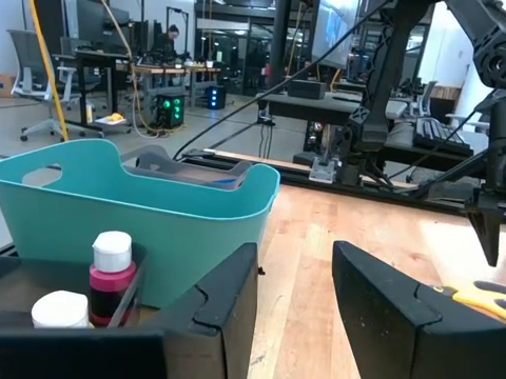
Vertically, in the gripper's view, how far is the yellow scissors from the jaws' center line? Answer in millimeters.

down 211

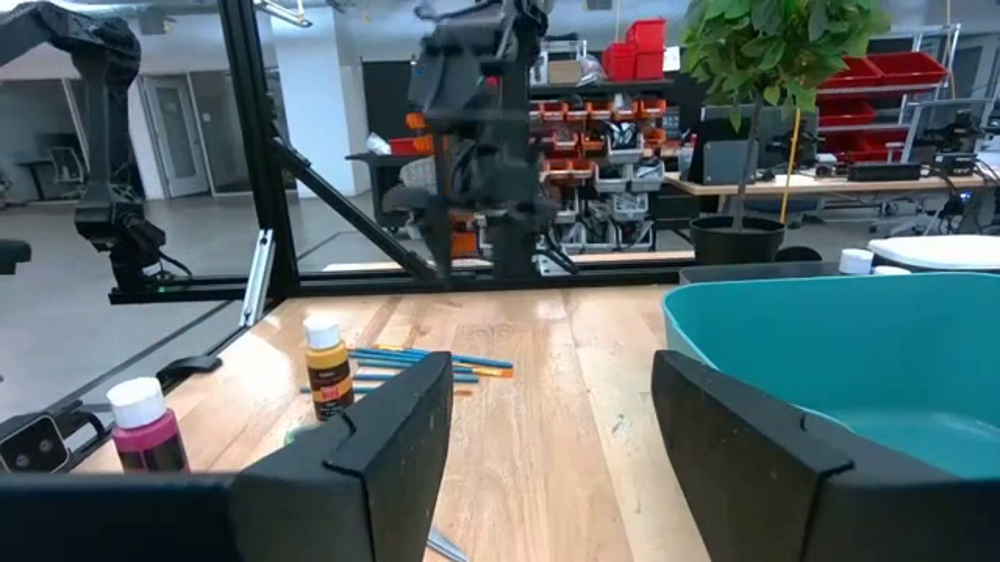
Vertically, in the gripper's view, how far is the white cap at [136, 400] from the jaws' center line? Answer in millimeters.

down 90

